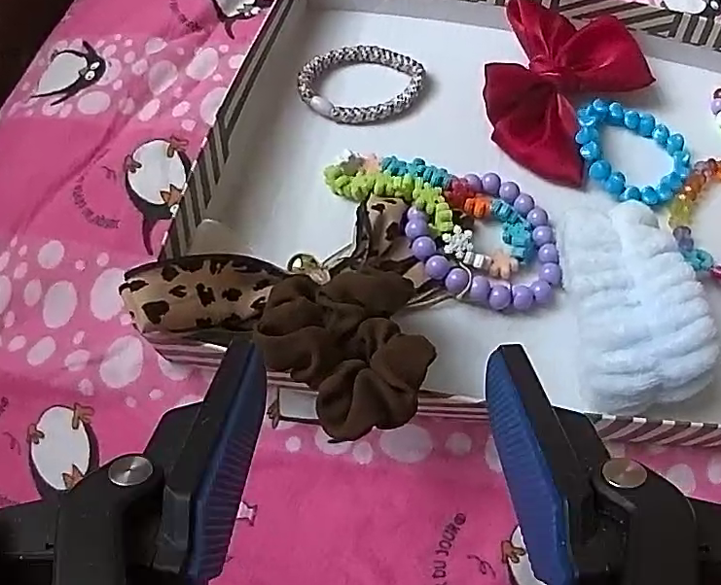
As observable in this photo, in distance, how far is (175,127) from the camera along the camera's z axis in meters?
0.287

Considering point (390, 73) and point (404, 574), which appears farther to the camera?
point (390, 73)

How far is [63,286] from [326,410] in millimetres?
149

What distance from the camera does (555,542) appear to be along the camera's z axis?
75 millimetres

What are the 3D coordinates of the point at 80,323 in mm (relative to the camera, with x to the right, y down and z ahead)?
(-122, 16, 243)

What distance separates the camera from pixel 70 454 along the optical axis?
0.219 m

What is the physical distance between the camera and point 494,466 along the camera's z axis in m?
0.213

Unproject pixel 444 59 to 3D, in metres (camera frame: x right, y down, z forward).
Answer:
(0.045, -0.124, 0.301)

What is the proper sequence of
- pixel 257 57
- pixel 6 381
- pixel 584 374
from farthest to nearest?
pixel 257 57
pixel 6 381
pixel 584 374

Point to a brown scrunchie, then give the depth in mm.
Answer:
[357, 347], 184 mm

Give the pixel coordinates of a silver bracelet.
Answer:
(362, 86)

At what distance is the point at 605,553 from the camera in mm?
71

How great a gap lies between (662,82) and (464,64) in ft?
0.377

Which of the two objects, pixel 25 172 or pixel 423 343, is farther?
pixel 25 172

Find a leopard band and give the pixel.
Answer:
(197, 298)

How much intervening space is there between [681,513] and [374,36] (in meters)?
0.299

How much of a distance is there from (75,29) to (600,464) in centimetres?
37.2

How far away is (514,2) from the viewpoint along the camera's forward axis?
279 mm

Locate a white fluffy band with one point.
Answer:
(634,308)

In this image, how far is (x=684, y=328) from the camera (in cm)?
18.6

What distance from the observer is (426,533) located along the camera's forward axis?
0.670ft

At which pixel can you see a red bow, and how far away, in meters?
[552, 85], 0.269 meters
